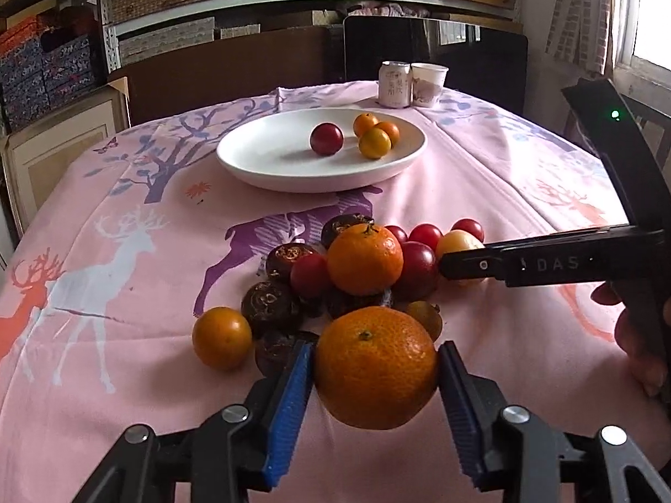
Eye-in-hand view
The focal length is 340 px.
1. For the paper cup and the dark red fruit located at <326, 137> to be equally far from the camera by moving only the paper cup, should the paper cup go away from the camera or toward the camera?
toward the camera
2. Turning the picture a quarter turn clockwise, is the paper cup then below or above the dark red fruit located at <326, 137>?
below
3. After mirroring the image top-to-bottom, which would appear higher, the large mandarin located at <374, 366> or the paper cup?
the large mandarin
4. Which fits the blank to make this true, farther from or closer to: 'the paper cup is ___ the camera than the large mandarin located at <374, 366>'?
farther from
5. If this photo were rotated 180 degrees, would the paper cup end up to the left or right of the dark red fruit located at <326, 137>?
left
